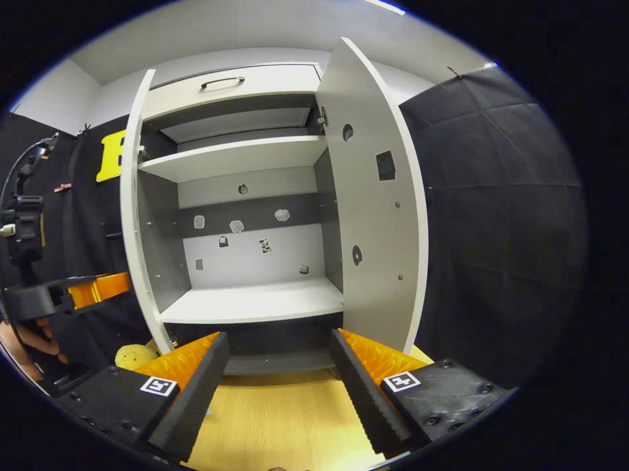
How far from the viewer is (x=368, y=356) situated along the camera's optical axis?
0.10 metres

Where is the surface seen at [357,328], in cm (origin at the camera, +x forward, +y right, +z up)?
(39.5, 9.8, -21.7)

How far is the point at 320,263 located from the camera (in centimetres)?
76.1

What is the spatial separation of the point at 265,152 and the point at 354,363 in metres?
0.55

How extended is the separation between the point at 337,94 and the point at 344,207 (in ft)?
0.86

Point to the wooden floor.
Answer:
(274, 425)

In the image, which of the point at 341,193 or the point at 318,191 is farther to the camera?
the point at 318,191

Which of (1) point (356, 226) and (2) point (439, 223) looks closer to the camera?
(1) point (356, 226)

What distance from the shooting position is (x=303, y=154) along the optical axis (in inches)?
22.58

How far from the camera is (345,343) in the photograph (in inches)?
5.06

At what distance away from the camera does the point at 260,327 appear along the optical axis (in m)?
0.69

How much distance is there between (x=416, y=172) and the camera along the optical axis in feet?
0.66

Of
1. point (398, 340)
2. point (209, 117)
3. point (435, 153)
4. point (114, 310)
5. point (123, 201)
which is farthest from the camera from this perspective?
point (435, 153)

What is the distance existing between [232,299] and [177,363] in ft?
1.74

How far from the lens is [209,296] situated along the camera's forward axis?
23.04 inches

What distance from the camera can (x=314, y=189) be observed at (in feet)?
2.41

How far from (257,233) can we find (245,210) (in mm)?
99

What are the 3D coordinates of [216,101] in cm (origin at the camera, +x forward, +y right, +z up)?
(38.3, -22.6, 39.7)
